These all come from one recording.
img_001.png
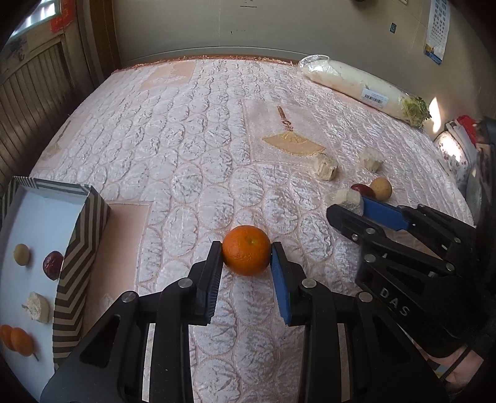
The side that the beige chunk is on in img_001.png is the right.
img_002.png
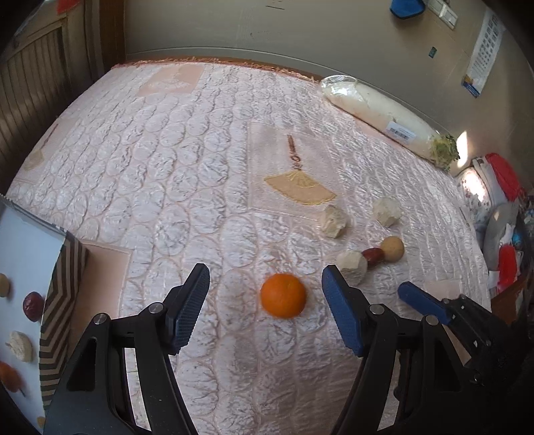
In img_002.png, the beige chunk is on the right.
